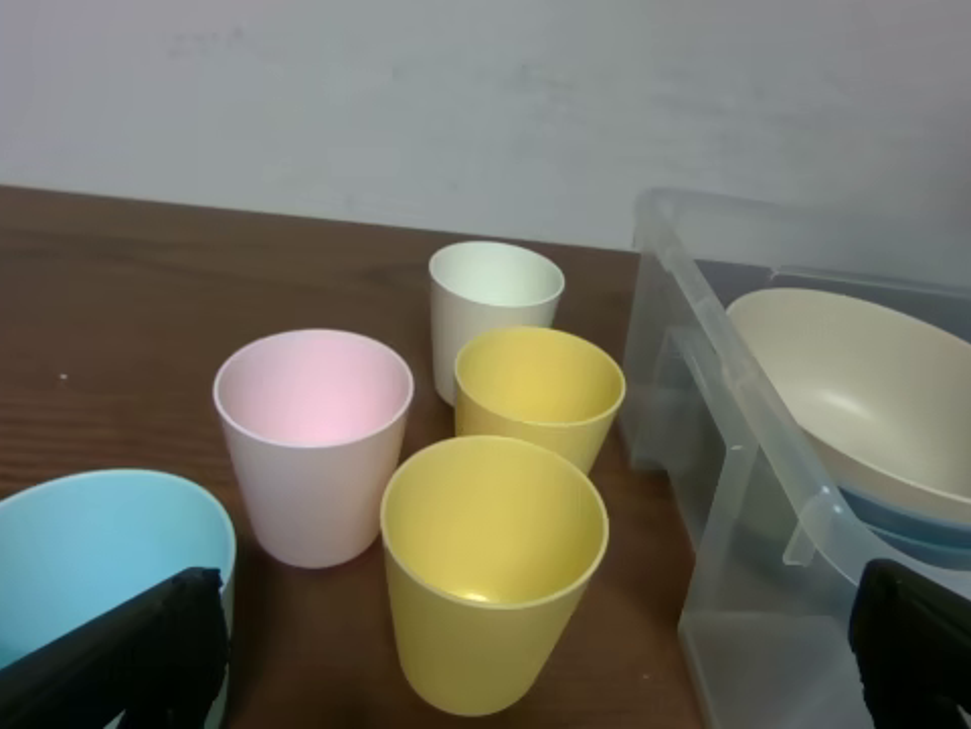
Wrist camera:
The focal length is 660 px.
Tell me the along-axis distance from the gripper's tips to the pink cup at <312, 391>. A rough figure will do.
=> 19 cm
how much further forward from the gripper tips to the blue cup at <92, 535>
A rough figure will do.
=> 9 cm
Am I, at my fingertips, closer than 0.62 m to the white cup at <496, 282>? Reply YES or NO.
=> YES
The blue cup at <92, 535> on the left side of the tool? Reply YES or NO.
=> YES
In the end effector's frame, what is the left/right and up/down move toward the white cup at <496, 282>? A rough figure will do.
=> Left 2 cm, then down 5 cm
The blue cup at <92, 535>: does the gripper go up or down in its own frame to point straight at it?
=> Down
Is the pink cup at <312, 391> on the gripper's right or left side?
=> Left
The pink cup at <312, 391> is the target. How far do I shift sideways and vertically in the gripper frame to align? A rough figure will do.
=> Left 10 cm, then down 7 cm
